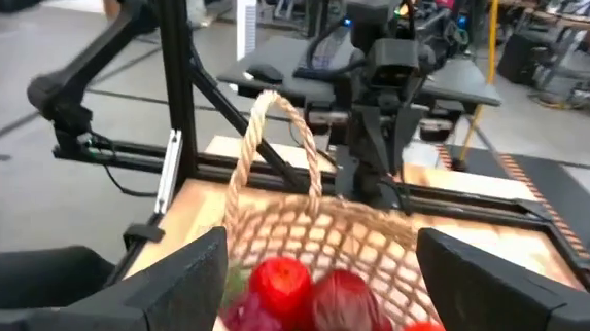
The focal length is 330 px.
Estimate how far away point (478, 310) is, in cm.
7.7
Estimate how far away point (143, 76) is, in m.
3.293
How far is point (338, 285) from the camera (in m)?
0.338
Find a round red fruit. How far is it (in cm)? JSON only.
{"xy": [281, 282], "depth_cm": 34.6}
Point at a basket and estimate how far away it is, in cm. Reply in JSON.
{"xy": [326, 231], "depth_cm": 39.7}
